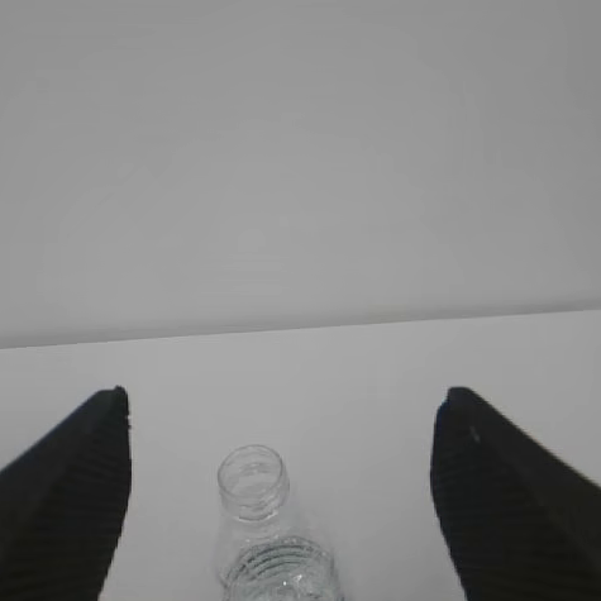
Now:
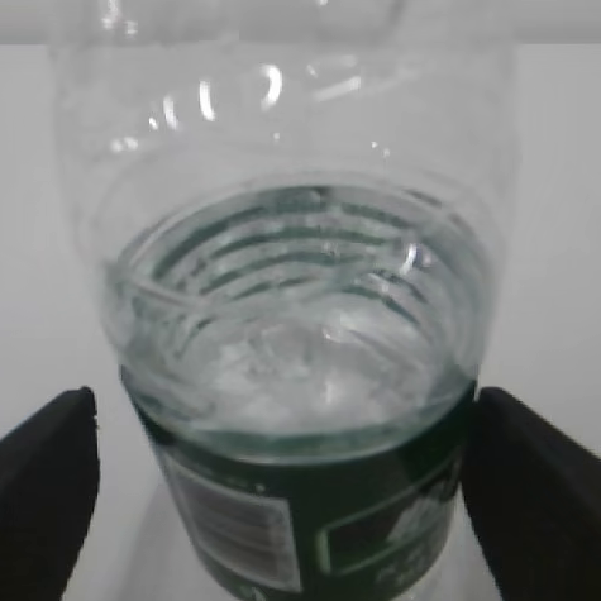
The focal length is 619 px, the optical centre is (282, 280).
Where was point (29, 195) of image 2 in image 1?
hidden
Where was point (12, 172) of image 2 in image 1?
hidden
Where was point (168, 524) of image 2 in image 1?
out of view
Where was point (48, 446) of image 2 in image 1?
on the gripper
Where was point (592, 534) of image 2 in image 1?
on the gripper
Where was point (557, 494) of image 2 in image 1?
on the gripper
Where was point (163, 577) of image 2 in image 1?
out of view
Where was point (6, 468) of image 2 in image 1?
on the gripper
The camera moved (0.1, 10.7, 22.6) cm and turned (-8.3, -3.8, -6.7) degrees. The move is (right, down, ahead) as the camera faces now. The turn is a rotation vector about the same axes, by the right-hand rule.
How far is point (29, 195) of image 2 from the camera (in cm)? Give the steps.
In image 1: hidden, so can't triangulate
Depth ≈ 26.8 cm
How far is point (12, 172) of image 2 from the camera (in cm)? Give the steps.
In image 1: hidden, so can't triangulate
Depth ≈ 28.3 cm
